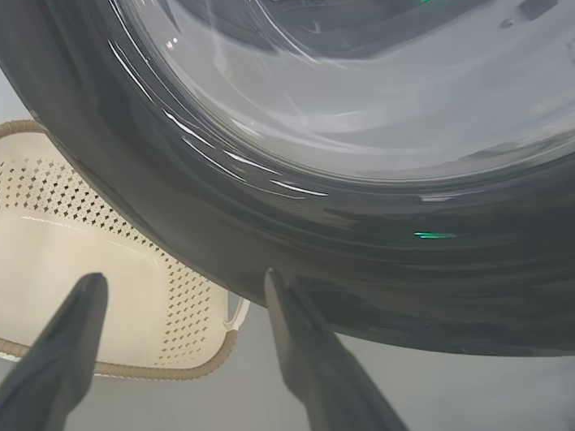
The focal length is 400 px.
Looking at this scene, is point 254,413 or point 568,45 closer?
point 568,45

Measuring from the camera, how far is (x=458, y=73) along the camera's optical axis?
0.39 metres

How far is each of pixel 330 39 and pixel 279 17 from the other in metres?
0.05

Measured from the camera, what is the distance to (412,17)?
1.120ft

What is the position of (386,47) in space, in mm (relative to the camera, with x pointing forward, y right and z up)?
(362, 82, 143)

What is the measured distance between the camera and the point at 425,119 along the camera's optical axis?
1.350 feet

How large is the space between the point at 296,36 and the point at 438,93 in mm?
140

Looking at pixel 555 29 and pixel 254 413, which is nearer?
pixel 555 29

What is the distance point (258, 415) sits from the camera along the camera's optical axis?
0.52 metres

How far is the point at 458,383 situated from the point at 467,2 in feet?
2.33

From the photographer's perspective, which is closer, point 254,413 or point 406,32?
point 406,32

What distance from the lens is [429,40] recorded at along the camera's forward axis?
0.36 m

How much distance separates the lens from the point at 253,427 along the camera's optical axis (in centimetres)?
50.3

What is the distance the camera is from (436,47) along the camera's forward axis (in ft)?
1.20

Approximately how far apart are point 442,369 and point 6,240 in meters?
0.77

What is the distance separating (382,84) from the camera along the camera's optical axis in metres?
0.40

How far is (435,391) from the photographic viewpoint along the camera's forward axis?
2.519 ft

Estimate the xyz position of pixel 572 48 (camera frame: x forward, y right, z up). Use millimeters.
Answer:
(360, 222, 133)

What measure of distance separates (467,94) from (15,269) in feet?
1.62

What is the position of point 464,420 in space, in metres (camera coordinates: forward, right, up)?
(0.782, 0.306, -0.364)

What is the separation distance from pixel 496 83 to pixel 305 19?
174 mm
